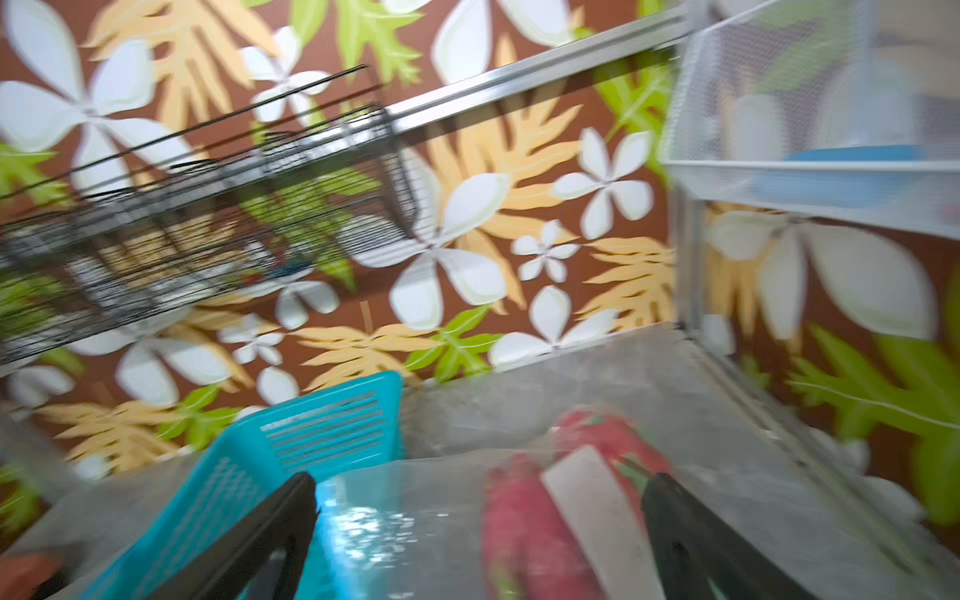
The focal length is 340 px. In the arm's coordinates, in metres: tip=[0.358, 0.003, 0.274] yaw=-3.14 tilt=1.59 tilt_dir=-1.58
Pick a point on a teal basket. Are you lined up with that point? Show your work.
Teal basket: pixel (331, 432)
Going straight down, the gripper lands: below the picture
Gap right in the picture ≈ -0.279 m
Gap up in the picture ≈ 0.287 m
Picture right, in the arm's axes = (cos(yaw), sin(yaw)) = (cos(-3.14), sin(-3.14)) = (-1.000, -0.002)
Picture up, in the arm's axes = (-sin(yaw), cos(yaw)) = (0.002, -1.000)
Move = gap right × picture right + gap up × picture up = -0.279 × (-1.000, -0.002) + 0.287 × (0.002, -1.000) = (0.280, -0.286) m
New position = tip + move = (0.358, 0.003) + (0.280, -0.286) = (0.638, -0.283) m
Distance to move = √(0.280² + (-0.286)²) = 0.400 m
Lined up (within 0.02 m)? 0.400 ≥ 0.02, so no
